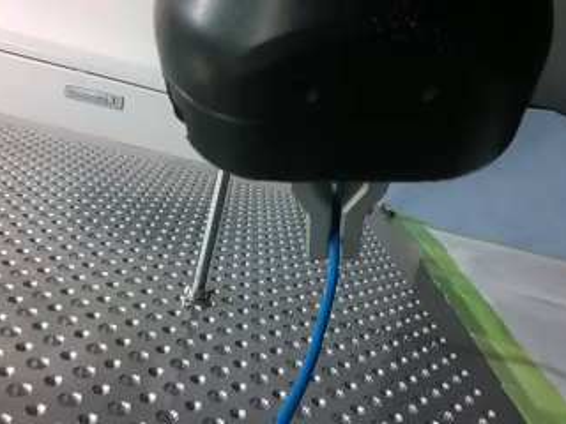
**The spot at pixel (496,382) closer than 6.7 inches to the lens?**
No

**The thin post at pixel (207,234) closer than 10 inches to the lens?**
No

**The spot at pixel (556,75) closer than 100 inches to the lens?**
Yes

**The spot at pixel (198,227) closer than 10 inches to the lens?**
No

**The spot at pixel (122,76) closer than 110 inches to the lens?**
Yes

